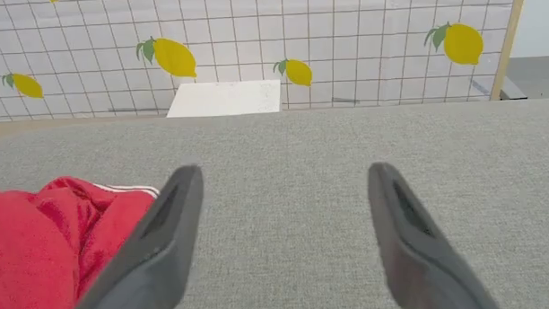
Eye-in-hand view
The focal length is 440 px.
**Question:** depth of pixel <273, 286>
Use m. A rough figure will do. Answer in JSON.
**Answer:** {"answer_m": 0.26}

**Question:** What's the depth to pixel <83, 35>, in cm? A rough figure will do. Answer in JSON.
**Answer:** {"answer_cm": 89}

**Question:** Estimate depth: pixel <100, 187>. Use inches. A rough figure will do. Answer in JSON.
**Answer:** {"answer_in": 13}

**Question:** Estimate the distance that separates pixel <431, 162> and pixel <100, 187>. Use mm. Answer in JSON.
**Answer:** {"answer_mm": 256}

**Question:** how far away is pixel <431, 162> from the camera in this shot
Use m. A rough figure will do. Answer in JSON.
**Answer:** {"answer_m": 0.35}

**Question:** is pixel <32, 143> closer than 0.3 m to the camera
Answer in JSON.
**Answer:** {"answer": false}

